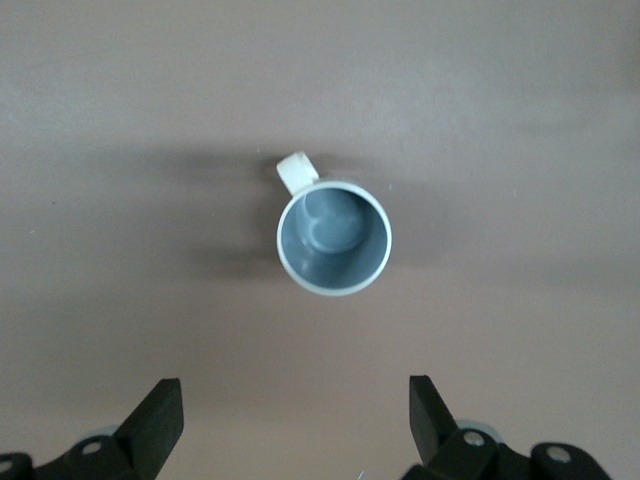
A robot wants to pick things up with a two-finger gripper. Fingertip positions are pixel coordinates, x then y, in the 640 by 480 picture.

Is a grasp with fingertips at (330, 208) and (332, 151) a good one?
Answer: Yes

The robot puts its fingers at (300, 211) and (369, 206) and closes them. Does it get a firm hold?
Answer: No

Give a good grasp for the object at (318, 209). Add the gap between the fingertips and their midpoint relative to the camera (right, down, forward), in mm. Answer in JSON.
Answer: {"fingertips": [[277, 208], [391, 210]], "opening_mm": 90, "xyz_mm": [10, -26, 306]}

